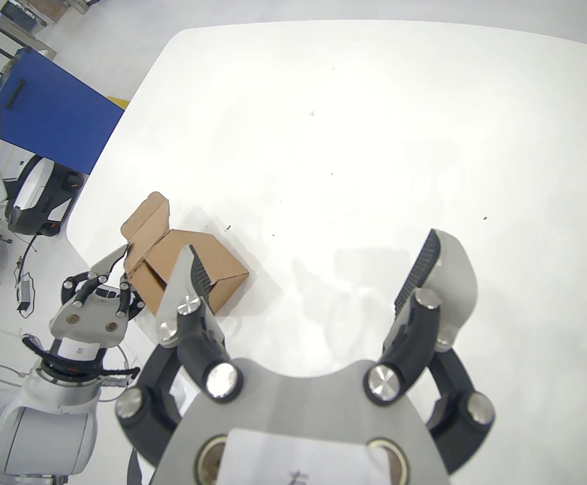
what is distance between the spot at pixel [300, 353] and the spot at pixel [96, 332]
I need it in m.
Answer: 0.23
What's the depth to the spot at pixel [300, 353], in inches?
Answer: 10
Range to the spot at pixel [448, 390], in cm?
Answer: 8
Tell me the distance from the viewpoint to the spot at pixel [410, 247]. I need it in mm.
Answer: 235
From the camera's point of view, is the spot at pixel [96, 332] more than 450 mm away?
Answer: No
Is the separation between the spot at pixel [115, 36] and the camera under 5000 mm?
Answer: Yes
